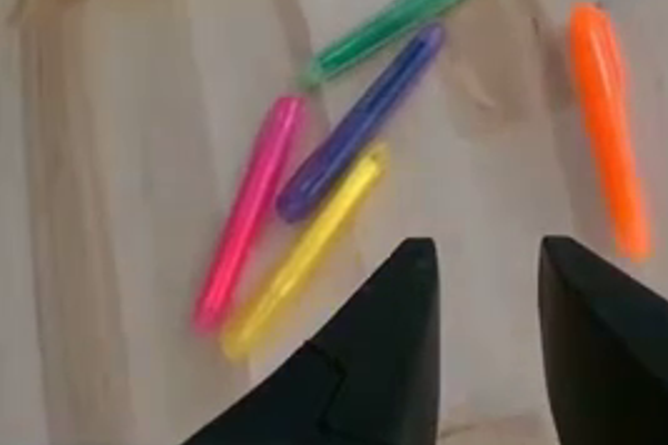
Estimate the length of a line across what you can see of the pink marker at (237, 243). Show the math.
True size ≈ 8.9 cm
Edge pixels: (205, 331), (292, 97)
Size in the image = √((292 − 205)² + (331 − 97)²) = 250 px
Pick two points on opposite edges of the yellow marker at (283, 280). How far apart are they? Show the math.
True size ≈ 8.9 cm
Edge pixels: (226, 354), (387, 150)
Size in the image = √((387 − 226)² + (354 − 150)²) = 260 px
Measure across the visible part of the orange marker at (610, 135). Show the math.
True size ≈ 9.0 cm
Edge pixels: (585, 7), (635, 259)
Size in the image = √((635 − 585)² + (259 − 7)²) = 257 px
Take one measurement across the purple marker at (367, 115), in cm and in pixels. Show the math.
True size ≈ 8.9 cm
Edge pixels: (284, 216), (442, 25)
Size in the image = √((442 − 284)² + (216 − 25)²) = 248 px
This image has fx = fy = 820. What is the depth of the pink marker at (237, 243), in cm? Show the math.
Distance from the camera = focal length × true size ÷ size in the image = 820 × 8.9 ÷ 250 = 29.2 cm
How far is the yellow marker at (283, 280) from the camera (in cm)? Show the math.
Distance from the camera = focal length × true size ÷ size in the image = 820 × 8.9 ÷ 260 = 28.1 cm
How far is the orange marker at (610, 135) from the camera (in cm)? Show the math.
Distance from the camera = focal length × true size ÷ size in the image = 820 × 9.0 ÷ 257 = 28.7 cm
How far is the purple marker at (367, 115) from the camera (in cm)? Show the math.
Distance from the camera = focal length × true size ÷ size in the image = 820 × 8.9 ÷ 248 = 29.4 cm
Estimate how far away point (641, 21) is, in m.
0.287
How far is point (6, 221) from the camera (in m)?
0.316
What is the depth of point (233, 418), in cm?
6.3
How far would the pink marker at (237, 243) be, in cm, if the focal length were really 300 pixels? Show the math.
Distance from the camera = focal length × true size ÷ size in the image = 300 × 8.9 ÷ 250 = 10.7 cm
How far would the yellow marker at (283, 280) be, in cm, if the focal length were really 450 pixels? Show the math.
Distance from the camera = focal length × true size ÷ size in the image = 450 × 8.9 ÷ 260 = 15.4 cm
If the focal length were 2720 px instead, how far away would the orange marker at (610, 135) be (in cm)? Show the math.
Distance from the camera = focal length × true size ÷ size in the image = 2720 × 9.0 ÷ 257 = 95.3 cm
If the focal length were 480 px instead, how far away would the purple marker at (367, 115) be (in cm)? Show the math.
Distance from the camera = focal length × true size ÷ size in the image = 480 × 8.9 ÷ 248 = 17.2 cm
